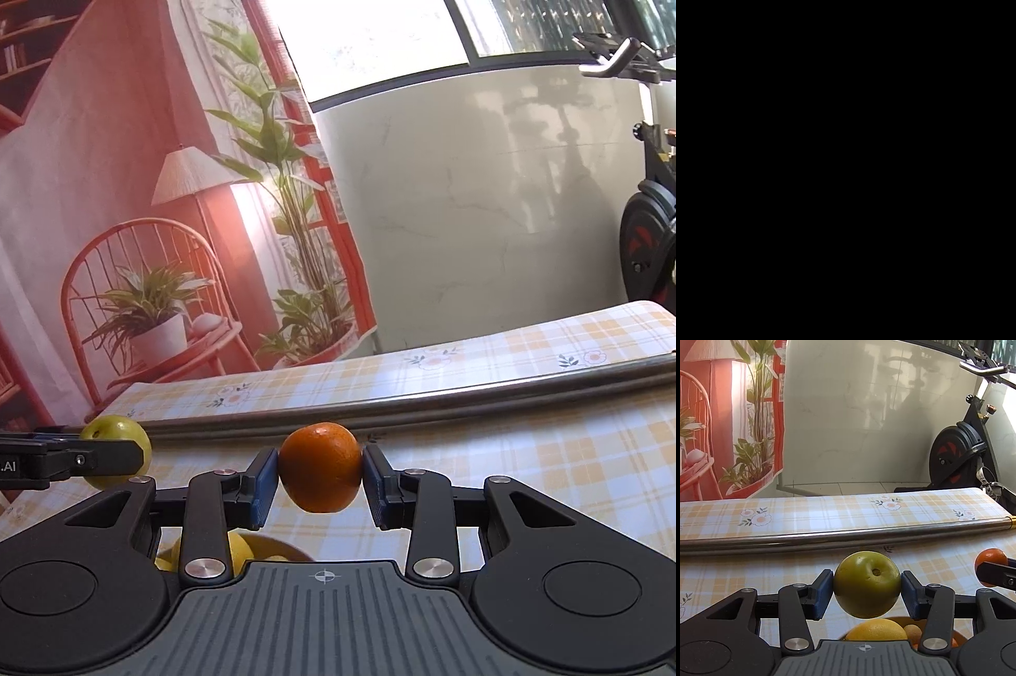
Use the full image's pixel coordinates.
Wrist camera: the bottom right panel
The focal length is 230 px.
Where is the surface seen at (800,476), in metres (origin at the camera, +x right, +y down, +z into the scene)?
(-0.302, -0.202, 1.467)

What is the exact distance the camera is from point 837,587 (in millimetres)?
134

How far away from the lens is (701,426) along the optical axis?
24.87 inches

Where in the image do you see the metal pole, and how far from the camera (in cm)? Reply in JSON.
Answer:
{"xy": [814, 538], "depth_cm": 34.9}

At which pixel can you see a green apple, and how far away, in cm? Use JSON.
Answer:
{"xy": [867, 584], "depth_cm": 12.7}

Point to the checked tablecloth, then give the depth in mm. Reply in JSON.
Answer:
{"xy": [808, 514], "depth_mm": 446}

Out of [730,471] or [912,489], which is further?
[912,489]

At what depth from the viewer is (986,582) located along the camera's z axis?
174mm

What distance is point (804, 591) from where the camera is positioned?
0.346ft

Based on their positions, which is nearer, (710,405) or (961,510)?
(961,510)

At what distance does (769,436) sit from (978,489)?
0.915 metres

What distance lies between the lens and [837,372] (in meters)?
1.178

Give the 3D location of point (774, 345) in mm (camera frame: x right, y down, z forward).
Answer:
(-340, -725, 832)

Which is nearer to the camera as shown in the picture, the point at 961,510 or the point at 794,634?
the point at 794,634

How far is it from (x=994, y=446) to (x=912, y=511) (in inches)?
43.40

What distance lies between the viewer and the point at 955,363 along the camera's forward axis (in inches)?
48.83

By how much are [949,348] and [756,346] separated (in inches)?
48.24

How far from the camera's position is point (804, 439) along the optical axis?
1.351 metres

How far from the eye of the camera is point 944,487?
134.0 cm

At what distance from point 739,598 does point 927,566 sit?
32.0cm
